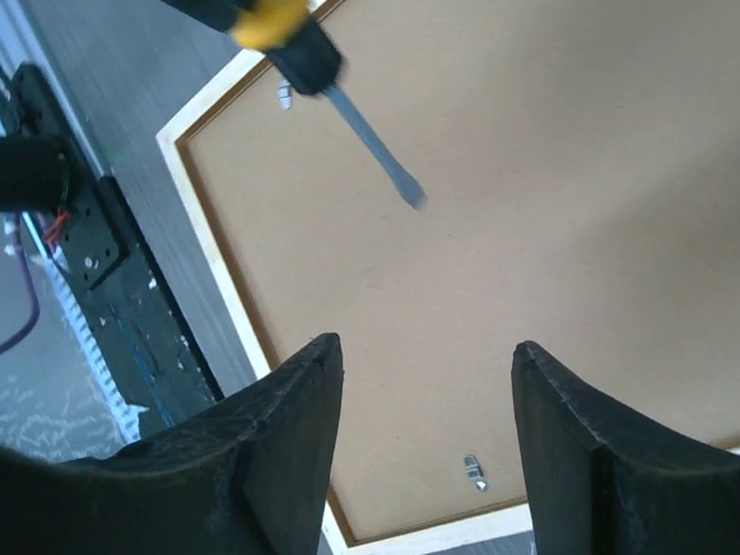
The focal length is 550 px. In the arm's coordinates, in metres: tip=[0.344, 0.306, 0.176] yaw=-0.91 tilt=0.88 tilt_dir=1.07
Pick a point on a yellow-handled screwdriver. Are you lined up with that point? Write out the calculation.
Yellow-handled screwdriver: pixel (250, 4)
Going straight down, the gripper lands at: (554, 295)
Error right in the picture: about -0.010 m
Error up in the picture: about 0.072 m
Picture right, in the arm's axes = (cos(yaw), sin(yaw)) = (cos(-0.91), sin(-0.91)) = (0.614, -0.790)
Picture up, in the arm's axes = (-sin(yaw), cos(yaw)) = (0.790, 0.614)
Move = error right * picture right + error up * picture up = -0.010 * (0.614, -0.790) + 0.072 * (0.790, 0.614) = (0.051, 0.052) m
New position = tip + move = (0.344, 0.306) + (0.051, 0.052) = (0.395, 0.358) m
Length of the move = sqrt(0.051^2 + 0.052^2) = 0.073 m
Lined up (within 0.02 m)? 0.073 >= 0.02, so no
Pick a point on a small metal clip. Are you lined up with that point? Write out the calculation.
Small metal clip: pixel (475, 471)
Going straight down, the gripper lands at: (554, 295)
Error right in the picture: about -0.048 m
Error up in the picture: about -0.110 m
Picture right, in the arm's axes = (cos(yaw), sin(yaw)) = (cos(-0.91), sin(-0.91)) = (0.614, -0.790)
Picture up, in the arm's axes = (-sin(yaw), cos(yaw)) = (0.790, 0.614)
Move = error right * picture right + error up * picture up = -0.048 * (0.614, -0.790) + (-0.110) * (0.790, 0.614) = (-0.116, -0.030) m
New position = tip + move = (0.344, 0.306) + (-0.116, -0.030) = (0.228, 0.276) m
Length of the move = sqrt((-0.116)^2 + (-0.030)^2) = 0.120 m
Lined up (within 0.02 m)? 0.120 >= 0.02, so no
